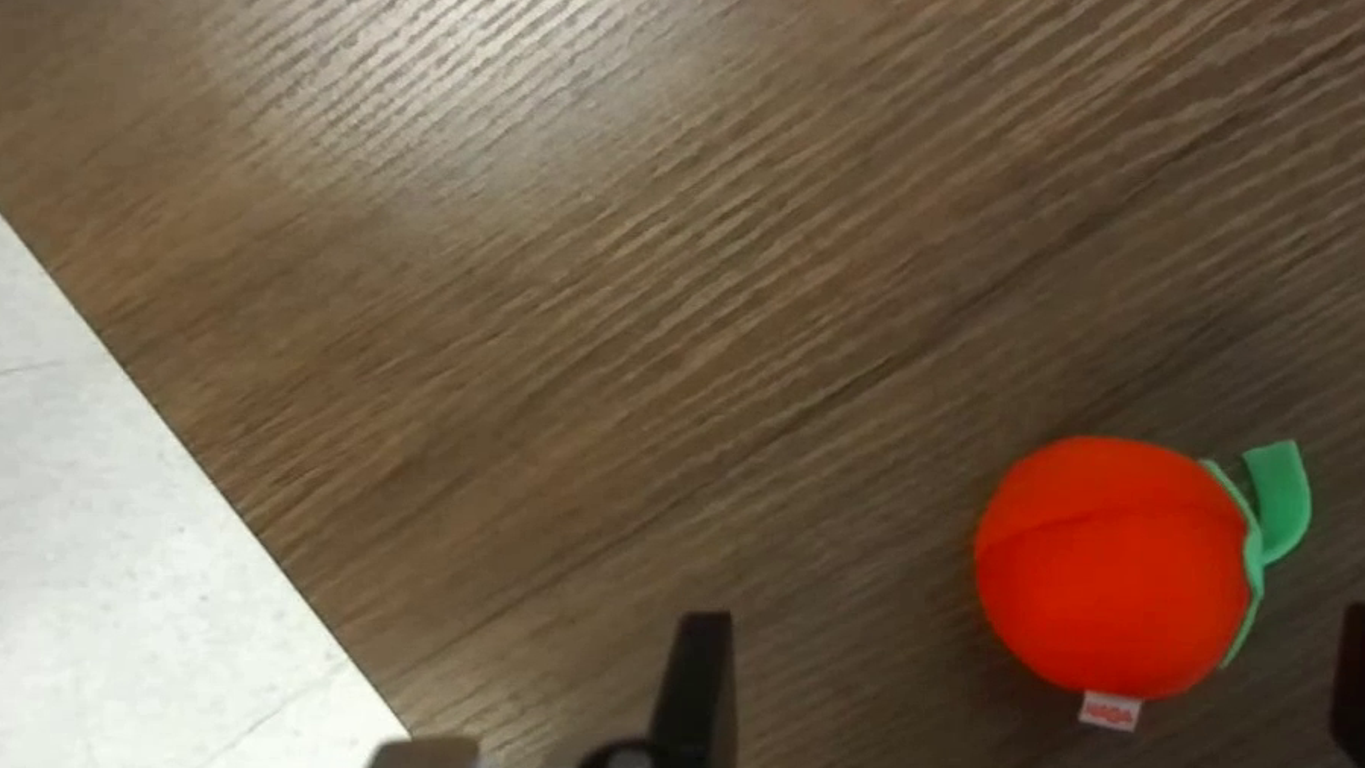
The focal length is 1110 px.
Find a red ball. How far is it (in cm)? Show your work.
Location: (1115, 563)
Edge pixels: (973, 564), (1263, 572)
Span in the image = √((1263 - 973)² + (572 - 564)²) = 290 px
Physical span ≈ 5.6 cm
Distance = focal length · physical span / span in the image = 1110 · 5.6 / 290 = 21.4 cm
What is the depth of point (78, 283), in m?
0.24
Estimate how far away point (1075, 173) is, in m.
0.23
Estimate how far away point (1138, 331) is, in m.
0.24
